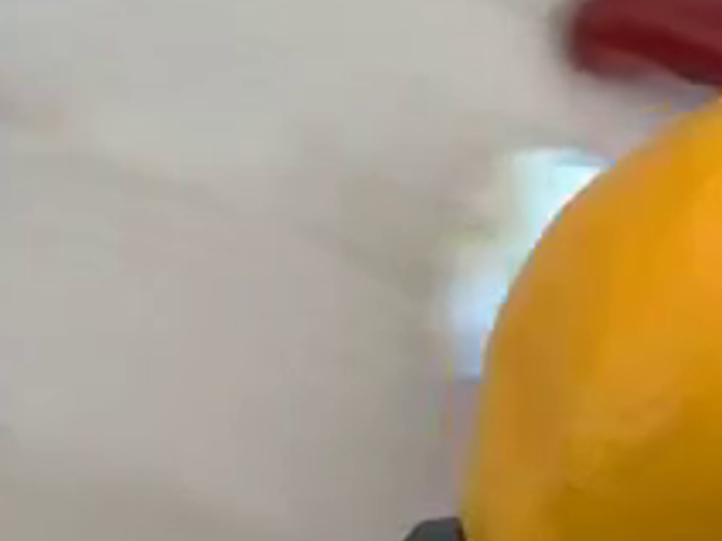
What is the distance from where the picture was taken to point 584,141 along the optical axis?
0.183 metres

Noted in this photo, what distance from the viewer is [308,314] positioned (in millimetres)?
190

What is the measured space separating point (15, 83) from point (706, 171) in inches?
5.63

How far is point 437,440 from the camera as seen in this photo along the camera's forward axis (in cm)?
18.5

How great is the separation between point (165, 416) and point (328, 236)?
0.040 meters

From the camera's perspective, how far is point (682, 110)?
0.588 feet

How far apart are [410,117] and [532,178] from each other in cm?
2.2

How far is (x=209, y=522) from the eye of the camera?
19.1 centimetres

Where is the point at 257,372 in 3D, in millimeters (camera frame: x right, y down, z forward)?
(-16, 17, 191)

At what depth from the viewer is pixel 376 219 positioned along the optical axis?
0.189 m

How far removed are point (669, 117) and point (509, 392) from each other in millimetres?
102

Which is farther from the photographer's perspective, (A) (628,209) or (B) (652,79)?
(B) (652,79)

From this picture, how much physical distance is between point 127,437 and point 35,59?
0.063 metres

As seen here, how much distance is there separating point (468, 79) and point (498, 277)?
0.107 feet

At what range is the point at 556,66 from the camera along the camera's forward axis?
0.185 metres

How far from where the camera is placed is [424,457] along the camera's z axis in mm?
185

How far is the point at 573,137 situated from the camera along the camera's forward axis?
0.183 metres

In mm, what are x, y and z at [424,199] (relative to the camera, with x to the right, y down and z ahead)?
(11, -12, 187)

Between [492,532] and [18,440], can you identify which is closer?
[492,532]

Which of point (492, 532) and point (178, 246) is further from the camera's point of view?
point (178, 246)

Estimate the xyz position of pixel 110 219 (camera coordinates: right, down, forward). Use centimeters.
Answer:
(-3.9, -0.8, 19.6)
